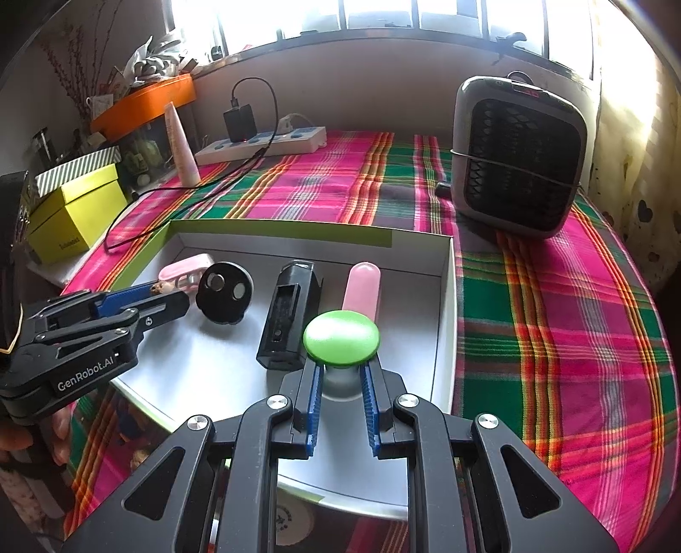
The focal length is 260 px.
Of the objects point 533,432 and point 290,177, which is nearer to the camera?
point 533,432

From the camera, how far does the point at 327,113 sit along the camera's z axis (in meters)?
0.45

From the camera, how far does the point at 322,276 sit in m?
0.18

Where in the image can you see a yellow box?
(72, 213)

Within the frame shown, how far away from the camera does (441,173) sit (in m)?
0.28

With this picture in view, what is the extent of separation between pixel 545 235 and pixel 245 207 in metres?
0.30

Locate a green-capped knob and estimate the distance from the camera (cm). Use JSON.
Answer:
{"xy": [341, 338], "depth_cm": 11.0}

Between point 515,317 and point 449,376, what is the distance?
0.291 feet

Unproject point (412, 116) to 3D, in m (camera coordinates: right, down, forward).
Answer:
(0.144, -0.329, 0.418)

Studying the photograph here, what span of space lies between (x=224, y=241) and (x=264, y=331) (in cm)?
11.1

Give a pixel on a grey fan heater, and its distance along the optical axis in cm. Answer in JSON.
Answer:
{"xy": [517, 155], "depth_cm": 14.6}

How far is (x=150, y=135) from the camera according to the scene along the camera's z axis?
38.2 centimetres

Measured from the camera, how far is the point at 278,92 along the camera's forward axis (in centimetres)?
43.5

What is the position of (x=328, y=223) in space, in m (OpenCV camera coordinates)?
(-0.006, -0.040, 0.166)

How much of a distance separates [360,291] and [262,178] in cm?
24.7

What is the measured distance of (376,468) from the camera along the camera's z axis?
3.90 inches

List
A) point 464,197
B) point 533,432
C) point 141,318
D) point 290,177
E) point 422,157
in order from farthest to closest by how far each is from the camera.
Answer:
1. point 422,157
2. point 290,177
3. point 464,197
4. point 141,318
5. point 533,432

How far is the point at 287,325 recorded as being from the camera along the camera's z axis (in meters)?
0.14

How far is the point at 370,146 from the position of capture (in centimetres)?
36.4

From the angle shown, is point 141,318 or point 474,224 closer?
point 141,318
